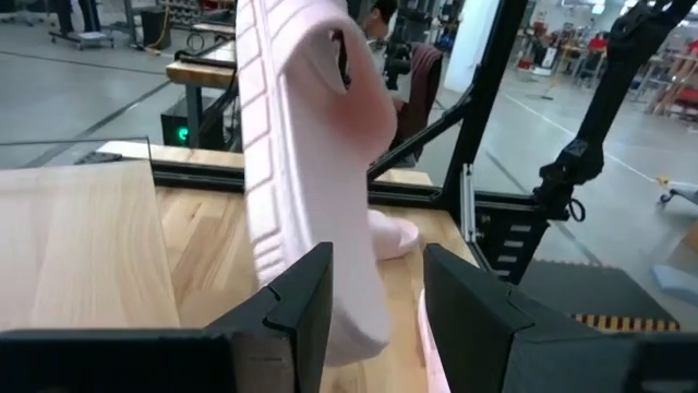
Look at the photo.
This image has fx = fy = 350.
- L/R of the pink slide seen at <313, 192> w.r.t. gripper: Left
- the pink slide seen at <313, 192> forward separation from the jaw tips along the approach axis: 61mm
